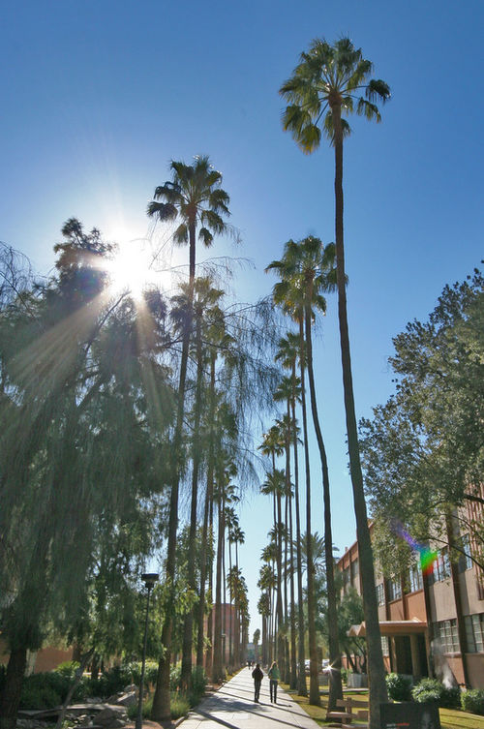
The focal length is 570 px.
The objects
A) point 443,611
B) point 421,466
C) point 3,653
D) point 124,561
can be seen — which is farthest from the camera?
point 443,611

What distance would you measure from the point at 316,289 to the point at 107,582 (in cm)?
1732

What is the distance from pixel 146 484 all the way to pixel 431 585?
26275 mm

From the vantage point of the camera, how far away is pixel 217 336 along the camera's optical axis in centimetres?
1354

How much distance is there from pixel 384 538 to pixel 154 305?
1310 cm

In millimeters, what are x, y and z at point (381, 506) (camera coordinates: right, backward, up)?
(4800, -19453, -4883)

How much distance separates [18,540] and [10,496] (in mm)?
940

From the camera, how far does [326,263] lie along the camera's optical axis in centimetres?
2548

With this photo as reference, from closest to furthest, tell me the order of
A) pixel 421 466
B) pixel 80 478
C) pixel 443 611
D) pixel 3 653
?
pixel 80 478 → pixel 3 653 → pixel 421 466 → pixel 443 611

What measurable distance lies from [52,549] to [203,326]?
6.08 m

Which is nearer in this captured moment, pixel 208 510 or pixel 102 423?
pixel 102 423

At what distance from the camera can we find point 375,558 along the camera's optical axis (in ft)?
72.5

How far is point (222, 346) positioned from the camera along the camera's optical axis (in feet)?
44.2

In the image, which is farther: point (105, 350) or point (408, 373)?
point (408, 373)

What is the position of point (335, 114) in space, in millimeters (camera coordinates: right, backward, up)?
(2801, -17000, 7489)

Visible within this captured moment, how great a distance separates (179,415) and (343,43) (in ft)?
41.8

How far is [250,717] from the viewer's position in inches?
719

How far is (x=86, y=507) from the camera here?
995 cm

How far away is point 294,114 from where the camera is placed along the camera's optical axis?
57.1 feet

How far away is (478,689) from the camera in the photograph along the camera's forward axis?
23.4m

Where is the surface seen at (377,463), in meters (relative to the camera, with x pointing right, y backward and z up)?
(4.67, -19.61, -3.42)

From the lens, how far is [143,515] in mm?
13242
